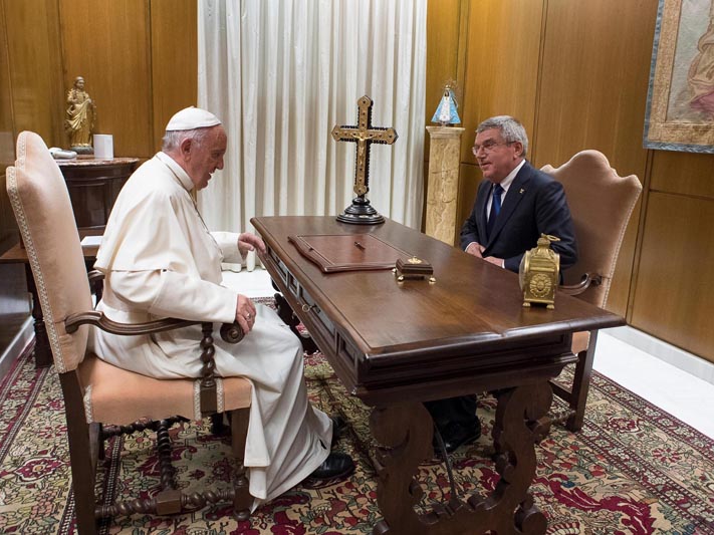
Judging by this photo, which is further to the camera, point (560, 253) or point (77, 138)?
point (77, 138)

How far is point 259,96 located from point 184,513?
4142 millimetres

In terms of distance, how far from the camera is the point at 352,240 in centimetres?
260

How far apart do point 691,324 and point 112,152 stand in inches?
177

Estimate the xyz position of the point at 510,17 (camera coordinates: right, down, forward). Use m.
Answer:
(1.36, -2.22, 5.23)

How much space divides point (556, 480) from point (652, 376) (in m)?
1.42

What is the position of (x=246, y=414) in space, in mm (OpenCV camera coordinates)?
(-360, 478, 1933)

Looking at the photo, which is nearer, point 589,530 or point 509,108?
point 589,530

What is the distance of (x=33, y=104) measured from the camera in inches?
159

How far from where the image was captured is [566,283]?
9.16 feet

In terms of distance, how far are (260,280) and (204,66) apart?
1.91m

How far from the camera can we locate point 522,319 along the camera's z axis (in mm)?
1677

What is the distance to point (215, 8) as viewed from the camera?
16.7 feet

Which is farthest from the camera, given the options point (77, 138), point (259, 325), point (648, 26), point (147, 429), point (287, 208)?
point (287, 208)

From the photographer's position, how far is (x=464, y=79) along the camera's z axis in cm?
598

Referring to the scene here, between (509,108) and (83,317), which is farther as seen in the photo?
(509,108)

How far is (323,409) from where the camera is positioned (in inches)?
113

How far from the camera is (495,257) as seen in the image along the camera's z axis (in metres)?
2.83

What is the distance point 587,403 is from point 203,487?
1915 mm

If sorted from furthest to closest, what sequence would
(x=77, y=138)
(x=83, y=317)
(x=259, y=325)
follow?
(x=77, y=138), (x=259, y=325), (x=83, y=317)

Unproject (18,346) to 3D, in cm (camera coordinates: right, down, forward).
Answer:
(-194, 46, 342)

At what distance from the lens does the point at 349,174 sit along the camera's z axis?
18.9ft

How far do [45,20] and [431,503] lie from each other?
14.7ft
